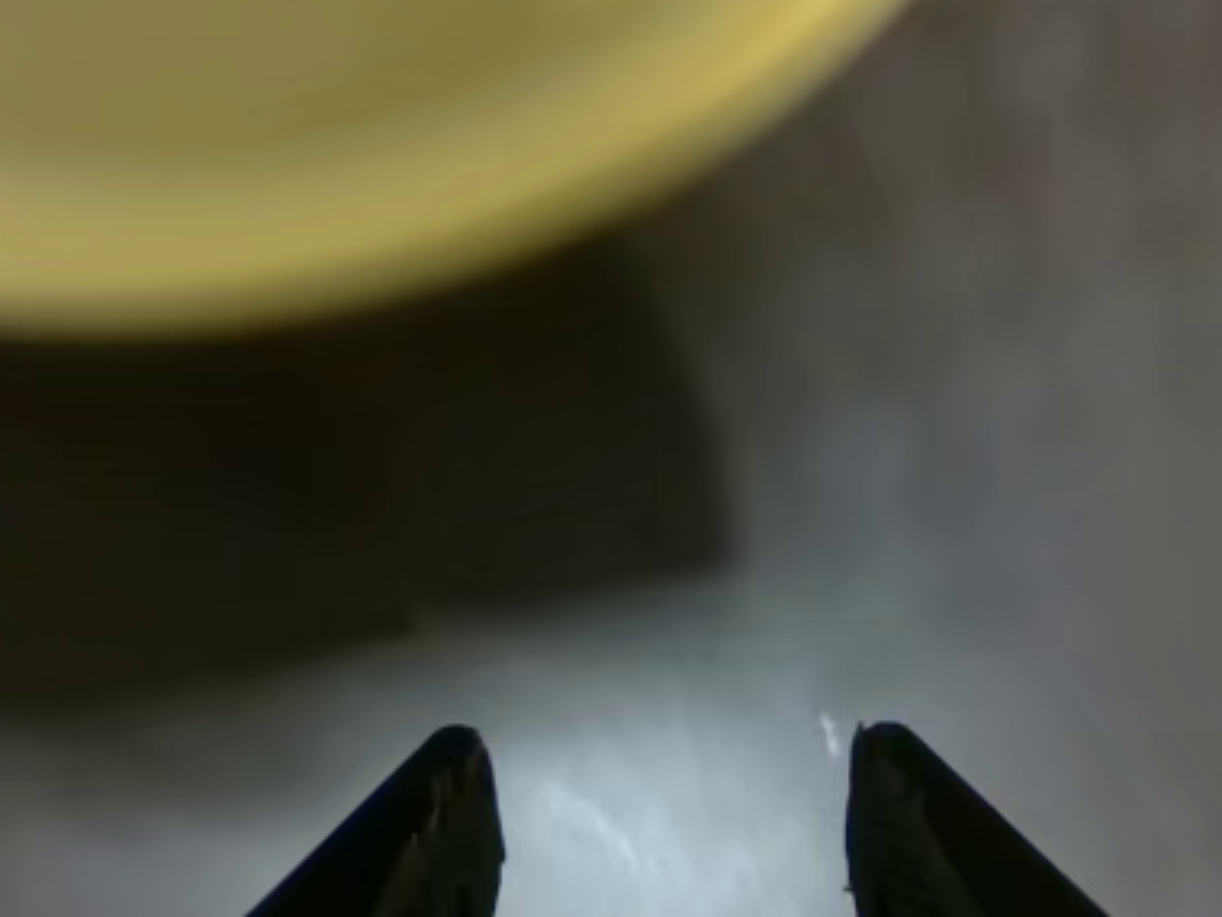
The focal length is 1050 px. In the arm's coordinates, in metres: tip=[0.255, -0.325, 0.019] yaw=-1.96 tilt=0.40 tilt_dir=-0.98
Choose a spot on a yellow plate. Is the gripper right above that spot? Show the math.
Yellow plate: pixel (78, 82)
Going straight down, the gripper lands at: (601, 680)
Offset right in the picture ≈ -0.051 m
Offset up in the picture ≈ 0.063 m
Picture right, in the arm's axes = (cos(yaw), sin(yaw)) = (cos(-1.96), sin(-1.96)) = (-0.379, -0.925)
Picture up, in the arm's axes = (-sin(yaw), cos(yaw)) = (0.925, -0.379)
Move = offset right * picture right + offset up * picture up = -0.051 * (-0.379, -0.925) + 0.063 * (0.925, -0.379) = (0.078, 0.023) m
New position = tip + move = (0.255, -0.325) + (0.078, 0.023) = (0.333, -0.302) m
Distance to move = sqrt(0.078^2 + 0.023^2) = 0.081 m
Lined up (within 0.02 m)? 0.081 >= 0.02, so no
